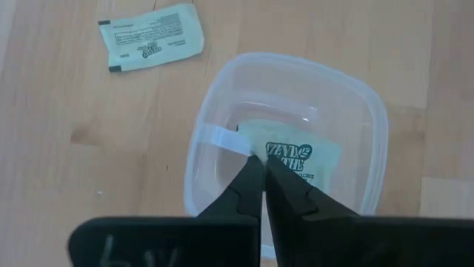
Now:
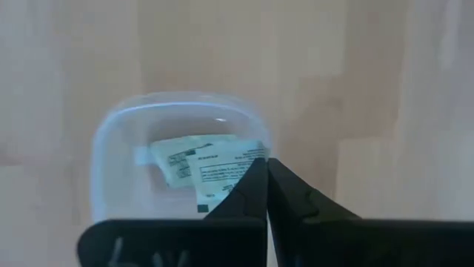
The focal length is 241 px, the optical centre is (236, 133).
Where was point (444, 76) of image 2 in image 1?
out of view
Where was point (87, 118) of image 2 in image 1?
[174, 112]
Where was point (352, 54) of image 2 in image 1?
[433, 90]
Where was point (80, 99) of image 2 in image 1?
[172, 93]
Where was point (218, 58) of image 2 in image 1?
[305, 76]
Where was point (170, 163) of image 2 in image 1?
hidden
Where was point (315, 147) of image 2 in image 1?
[396, 180]
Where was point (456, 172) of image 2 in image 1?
out of view
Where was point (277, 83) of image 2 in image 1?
[359, 107]
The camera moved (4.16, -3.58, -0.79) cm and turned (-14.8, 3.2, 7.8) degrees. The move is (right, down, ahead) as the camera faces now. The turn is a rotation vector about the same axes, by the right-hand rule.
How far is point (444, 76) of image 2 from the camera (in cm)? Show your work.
Same point in image 1: out of view, so can't triangulate
Depth by eye ≈ 18.5 cm
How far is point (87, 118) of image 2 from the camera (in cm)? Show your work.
Same point in image 1: (174, 112)
Lens distortion: small
Without the rotation = (174, 112) rotated by (14.8, -3.2, -7.8) degrees = (149, 56)
Parallax in x = 149 − 87 = 62 px
Pixels from centre = 149 − 236 = -87 px
Depth = (focal length × move right − pixels from centre × move ahead) / parallax = (241 × 4.16 − (-87) × (-0.79)) / 62 = (1002.56 − 68.73) / 62 = 933.83 / 62 = 15.1 cm
